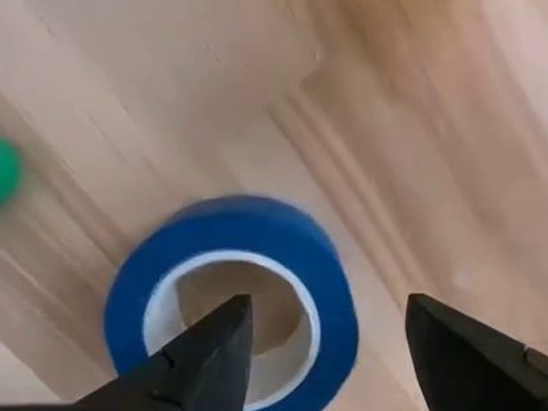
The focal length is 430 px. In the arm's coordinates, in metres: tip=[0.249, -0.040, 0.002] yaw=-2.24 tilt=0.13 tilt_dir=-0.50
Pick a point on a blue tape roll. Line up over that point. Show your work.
Blue tape roll: at (329, 316)
Where the gripper would land: (337, 309)
Error right in the image ≈ -0.002 m
Error up in the image ≈ 0.001 m
Image right, in the arm's axes = (cos(yaw), sin(yaw)) = (cos(-2.24), sin(-2.24)) = (-0.620, -0.784)
Image up, in the arm's axes = (-sin(yaw), cos(yaw)) = (0.784, -0.620)
Move = error right × image right + error up × image up = -0.002 × (-0.620, -0.784) + 0.001 × (0.784, -0.620) = (0.002, 0.001) m
New position = tip + move = (0.249, -0.040) + (0.002, 0.001) = (0.251, -0.039) m
Distance to move = √(0.002² + 0.001²) = 0.002 m
Lined up already (within 0.02 m)? 0.002 < 0.02, so yes
